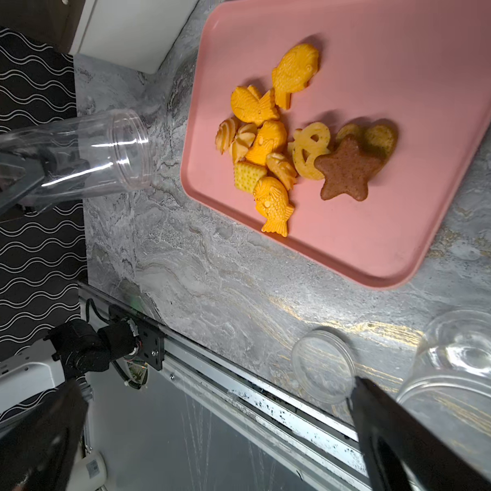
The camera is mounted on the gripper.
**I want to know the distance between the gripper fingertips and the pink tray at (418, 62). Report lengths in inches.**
About 10.3 in from the pink tray at (418, 62).

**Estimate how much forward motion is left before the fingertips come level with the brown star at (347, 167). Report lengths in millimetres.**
I'd say 164 mm.

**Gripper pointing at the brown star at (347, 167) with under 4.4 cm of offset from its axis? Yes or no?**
No.

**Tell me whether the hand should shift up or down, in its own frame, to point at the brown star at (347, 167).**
The gripper should go up.

